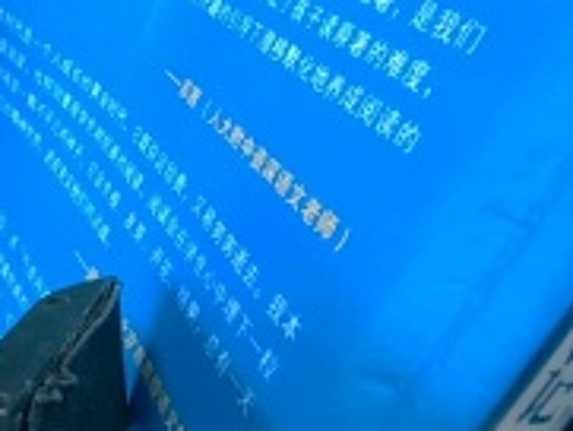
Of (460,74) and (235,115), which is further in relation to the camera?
(235,115)

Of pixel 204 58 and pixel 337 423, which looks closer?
pixel 337 423

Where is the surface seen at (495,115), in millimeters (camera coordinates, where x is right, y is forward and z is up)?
(19, 62, 9)

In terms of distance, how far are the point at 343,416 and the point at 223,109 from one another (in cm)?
4.1

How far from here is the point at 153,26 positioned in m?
0.10

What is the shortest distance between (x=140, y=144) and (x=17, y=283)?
0.155ft

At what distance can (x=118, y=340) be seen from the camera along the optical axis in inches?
3.47

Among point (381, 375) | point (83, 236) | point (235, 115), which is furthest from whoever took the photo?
point (83, 236)

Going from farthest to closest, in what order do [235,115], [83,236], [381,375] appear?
[83,236], [235,115], [381,375]

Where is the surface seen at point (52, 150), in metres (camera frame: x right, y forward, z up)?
(-0.042, 0.123, 0.011)

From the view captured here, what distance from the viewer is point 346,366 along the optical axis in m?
0.07

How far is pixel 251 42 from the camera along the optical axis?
0.282 ft

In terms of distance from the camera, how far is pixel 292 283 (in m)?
0.07

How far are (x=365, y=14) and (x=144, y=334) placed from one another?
49mm

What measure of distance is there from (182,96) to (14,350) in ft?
0.13

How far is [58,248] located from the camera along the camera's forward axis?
116 mm

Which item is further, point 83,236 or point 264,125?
point 83,236

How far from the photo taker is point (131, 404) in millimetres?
91

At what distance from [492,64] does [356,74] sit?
1.5 cm

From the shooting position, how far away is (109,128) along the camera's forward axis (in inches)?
4.18

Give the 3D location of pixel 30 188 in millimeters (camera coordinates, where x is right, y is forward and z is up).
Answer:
(-48, 130, 5)

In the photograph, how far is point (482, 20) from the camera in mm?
65
